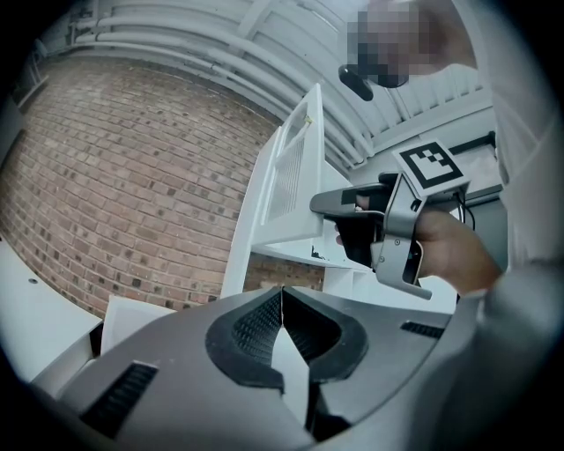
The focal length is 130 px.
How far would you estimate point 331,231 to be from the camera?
3.239ft

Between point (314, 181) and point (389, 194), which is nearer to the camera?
point (389, 194)

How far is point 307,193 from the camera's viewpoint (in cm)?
23.0

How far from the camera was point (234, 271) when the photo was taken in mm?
465

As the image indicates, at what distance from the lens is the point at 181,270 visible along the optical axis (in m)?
0.527

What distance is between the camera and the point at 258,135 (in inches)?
37.23

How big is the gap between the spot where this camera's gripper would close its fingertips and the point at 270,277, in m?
0.739

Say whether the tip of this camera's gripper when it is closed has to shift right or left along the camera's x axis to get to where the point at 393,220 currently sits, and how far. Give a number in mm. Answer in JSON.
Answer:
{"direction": "right", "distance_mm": 93}

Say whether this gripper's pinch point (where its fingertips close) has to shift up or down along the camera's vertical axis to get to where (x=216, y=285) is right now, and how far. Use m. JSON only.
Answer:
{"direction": "down", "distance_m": 0.272}

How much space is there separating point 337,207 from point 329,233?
90.0 centimetres

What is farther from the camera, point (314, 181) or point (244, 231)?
point (244, 231)

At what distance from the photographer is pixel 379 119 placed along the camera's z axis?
1178 millimetres

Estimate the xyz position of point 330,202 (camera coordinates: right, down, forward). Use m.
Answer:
(0.066, -0.027, 0.170)

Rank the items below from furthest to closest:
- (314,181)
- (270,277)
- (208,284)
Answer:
(270,277) → (208,284) → (314,181)

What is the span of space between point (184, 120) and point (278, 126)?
811mm

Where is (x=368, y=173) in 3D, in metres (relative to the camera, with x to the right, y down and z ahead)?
(1.166, -0.659, 1.523)

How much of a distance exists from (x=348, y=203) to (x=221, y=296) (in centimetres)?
64.2

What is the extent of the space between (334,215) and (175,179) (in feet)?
2.530

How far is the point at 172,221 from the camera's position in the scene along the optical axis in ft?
1.770

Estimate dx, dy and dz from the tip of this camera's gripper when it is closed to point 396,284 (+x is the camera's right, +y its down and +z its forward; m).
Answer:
(0.100, 0.004, -0.015)

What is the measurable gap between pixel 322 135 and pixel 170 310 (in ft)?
2.874

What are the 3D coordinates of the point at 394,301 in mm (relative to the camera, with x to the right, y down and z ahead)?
(976, 685, 838)

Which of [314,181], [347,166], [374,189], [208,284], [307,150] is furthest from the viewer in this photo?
[347,166]

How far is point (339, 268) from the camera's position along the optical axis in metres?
0.850

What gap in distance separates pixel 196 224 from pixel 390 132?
2264mm

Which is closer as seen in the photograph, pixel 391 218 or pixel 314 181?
pixel 391 218

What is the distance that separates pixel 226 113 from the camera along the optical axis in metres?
0.804
